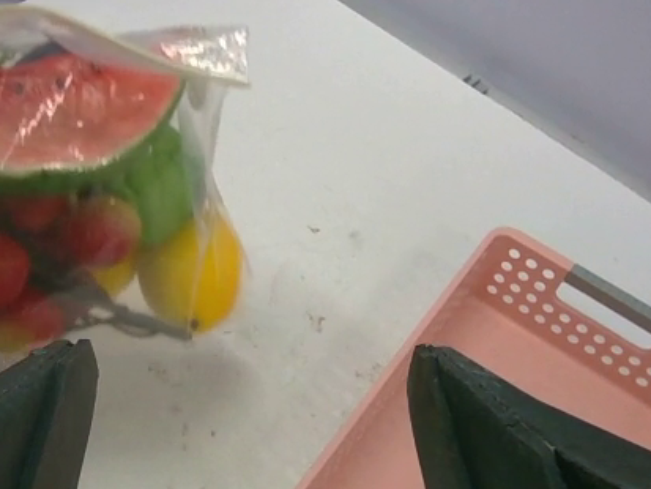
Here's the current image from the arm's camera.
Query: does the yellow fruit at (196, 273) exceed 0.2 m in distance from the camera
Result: yep
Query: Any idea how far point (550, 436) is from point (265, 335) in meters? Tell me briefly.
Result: It comes to 0.468 m.
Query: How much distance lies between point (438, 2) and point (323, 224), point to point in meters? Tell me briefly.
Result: 0.332 m
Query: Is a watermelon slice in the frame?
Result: yep
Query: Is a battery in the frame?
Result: nope
